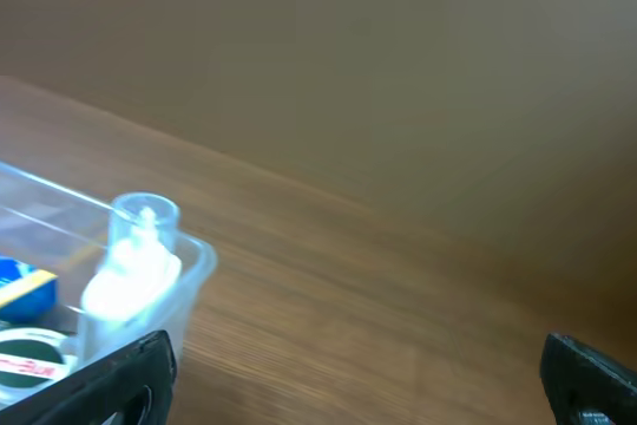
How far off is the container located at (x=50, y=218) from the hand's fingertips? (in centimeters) Around 30.1 cm, I'd say.
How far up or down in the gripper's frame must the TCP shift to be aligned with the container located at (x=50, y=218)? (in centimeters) The gripper should go 5.0 cm down.
